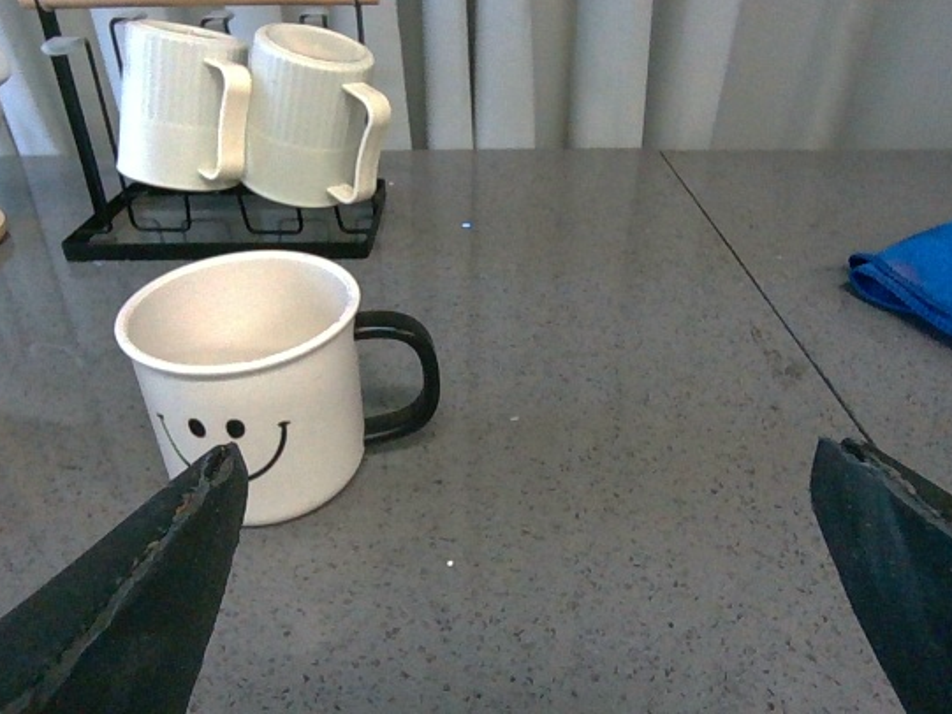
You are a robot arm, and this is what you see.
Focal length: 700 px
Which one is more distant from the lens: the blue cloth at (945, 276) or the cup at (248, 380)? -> The blue cloth.
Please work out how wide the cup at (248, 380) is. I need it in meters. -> 0.115 meters.
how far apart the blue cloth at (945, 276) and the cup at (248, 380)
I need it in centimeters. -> 41.6 centimeters.
